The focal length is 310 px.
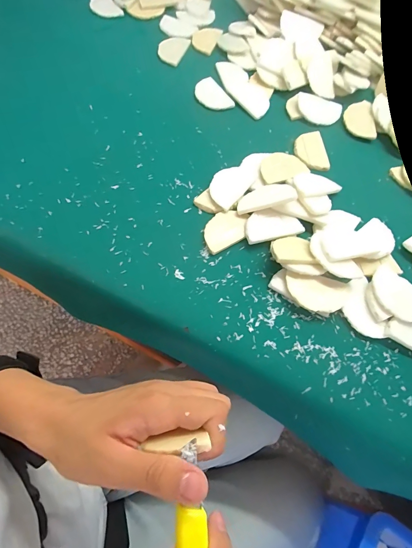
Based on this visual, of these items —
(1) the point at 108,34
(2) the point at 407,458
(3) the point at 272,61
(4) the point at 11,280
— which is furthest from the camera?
(4) the point at 11,280

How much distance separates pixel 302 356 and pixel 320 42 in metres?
0.493

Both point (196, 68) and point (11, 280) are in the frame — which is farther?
point (11, 280)

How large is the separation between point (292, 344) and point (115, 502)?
331 millimetres

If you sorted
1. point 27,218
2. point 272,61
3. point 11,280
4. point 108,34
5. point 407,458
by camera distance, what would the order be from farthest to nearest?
1. point 11,280
2. point 108,34
3. point 272,61
4. point 27,218
5. point 407,458

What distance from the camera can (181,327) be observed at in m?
0.325

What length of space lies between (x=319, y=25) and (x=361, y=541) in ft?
2.342

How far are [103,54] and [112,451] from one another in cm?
59.8

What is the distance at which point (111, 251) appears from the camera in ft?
1.167

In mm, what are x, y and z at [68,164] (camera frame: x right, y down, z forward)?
(-177, -141, 404)

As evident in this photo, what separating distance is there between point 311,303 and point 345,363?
0.068m

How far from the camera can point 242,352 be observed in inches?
12.42

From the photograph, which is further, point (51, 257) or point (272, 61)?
point (272, 61)

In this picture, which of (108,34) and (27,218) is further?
(108,34)

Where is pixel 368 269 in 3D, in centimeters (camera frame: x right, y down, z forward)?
(18.6, -0.5, 35.9)

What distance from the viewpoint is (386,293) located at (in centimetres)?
33.7

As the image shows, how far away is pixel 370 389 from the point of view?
1.009 ft

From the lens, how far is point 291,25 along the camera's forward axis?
50.7 centimetres

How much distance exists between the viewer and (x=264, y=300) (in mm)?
342

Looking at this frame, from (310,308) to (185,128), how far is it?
1.000 feet

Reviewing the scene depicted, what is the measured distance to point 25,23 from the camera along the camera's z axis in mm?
562

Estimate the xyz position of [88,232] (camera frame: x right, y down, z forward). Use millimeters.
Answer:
(-136, -48, 364)

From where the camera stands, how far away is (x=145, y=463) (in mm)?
167
